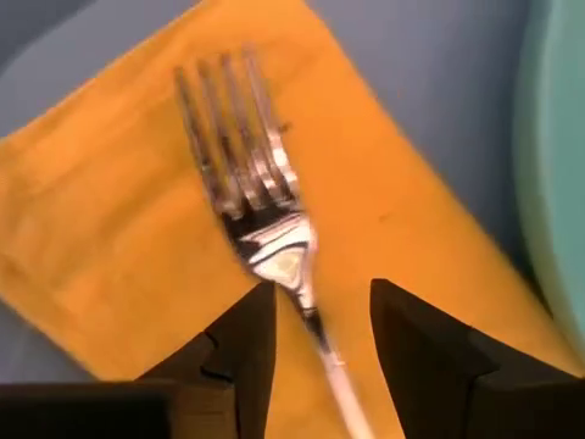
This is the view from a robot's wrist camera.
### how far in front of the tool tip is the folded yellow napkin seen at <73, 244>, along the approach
0.006 meters

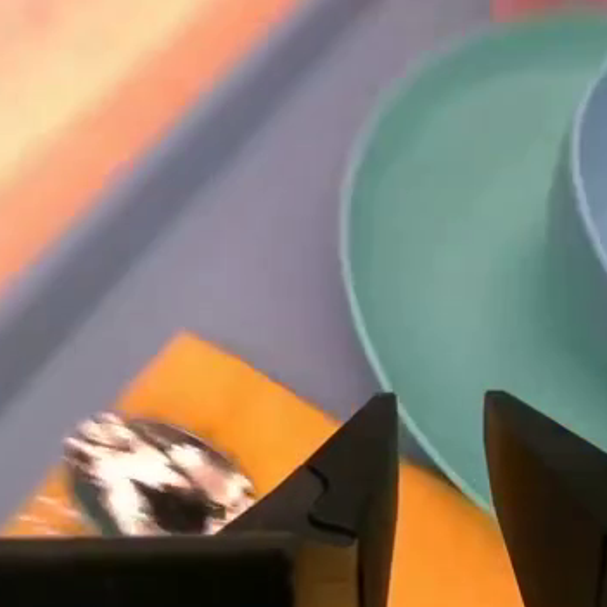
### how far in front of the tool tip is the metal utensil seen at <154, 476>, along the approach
0.053 meters

